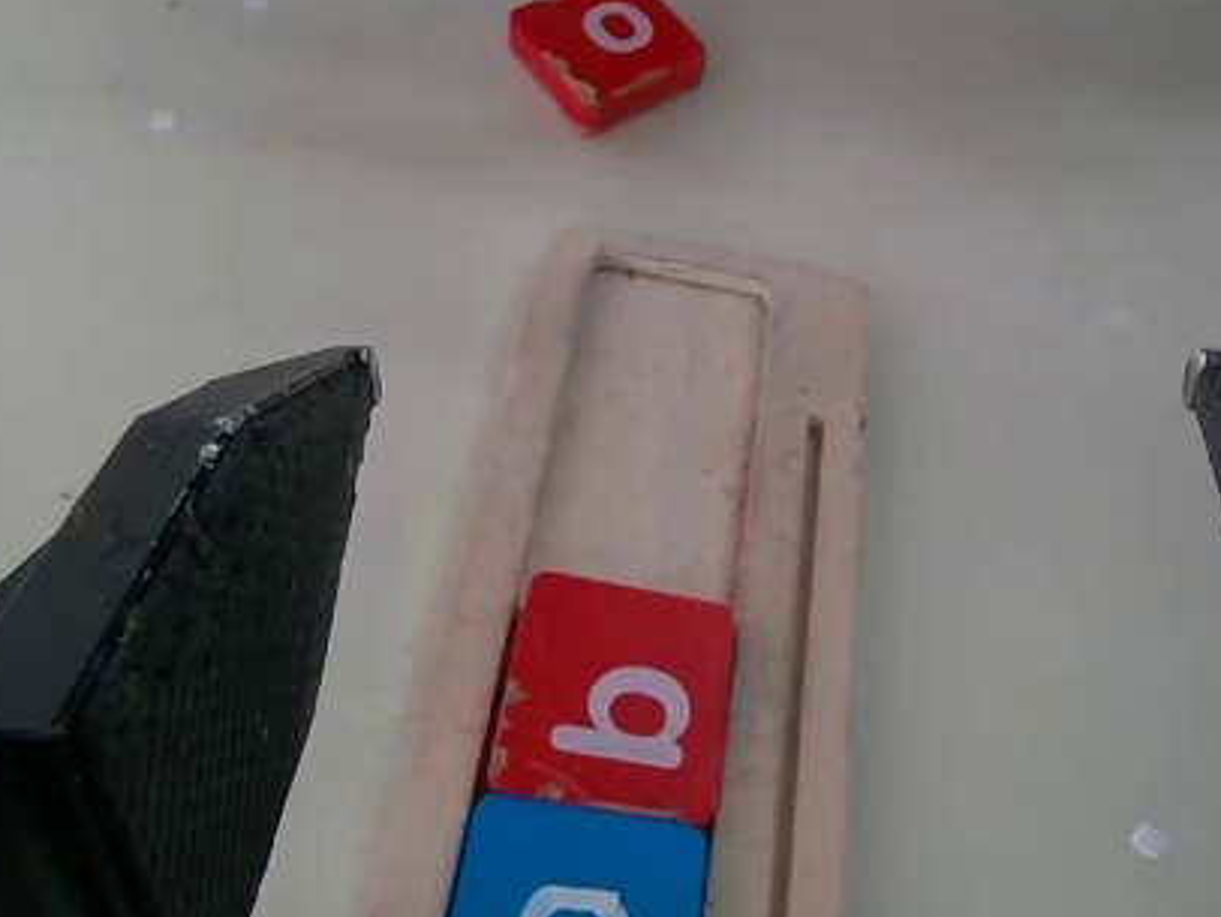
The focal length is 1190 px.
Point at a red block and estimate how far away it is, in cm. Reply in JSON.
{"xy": [612, 720], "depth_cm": 16.3}
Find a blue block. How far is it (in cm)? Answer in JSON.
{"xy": [578, 900], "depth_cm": 15.0}
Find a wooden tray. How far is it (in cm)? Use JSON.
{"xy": [672, 449], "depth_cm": 19.7}
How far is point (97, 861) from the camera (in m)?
0.060
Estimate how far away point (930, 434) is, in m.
0.206
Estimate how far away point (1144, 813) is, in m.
0.174
